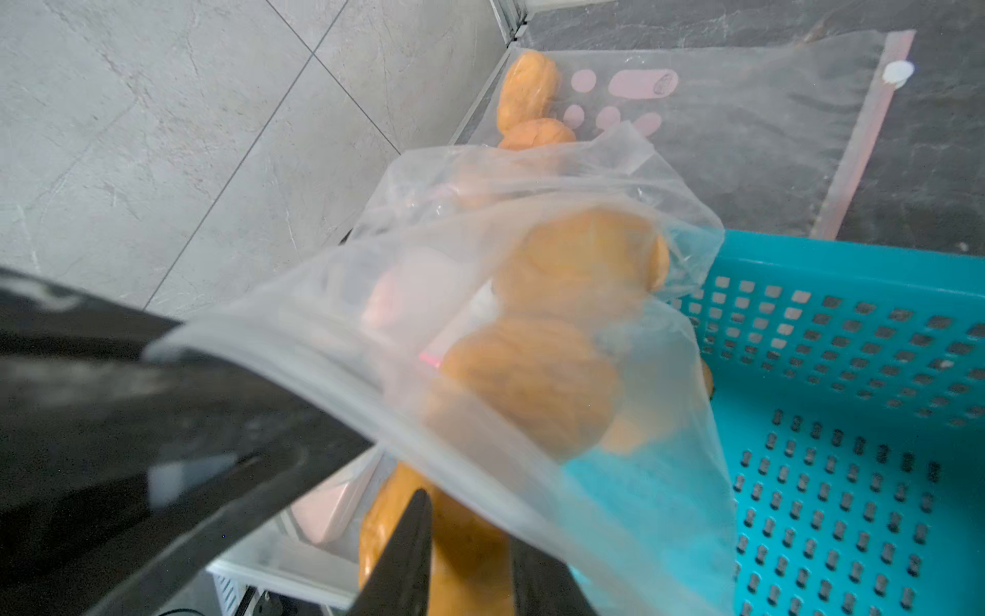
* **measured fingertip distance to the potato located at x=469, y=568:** 1.6 cm
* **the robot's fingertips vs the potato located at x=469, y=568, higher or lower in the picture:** higher
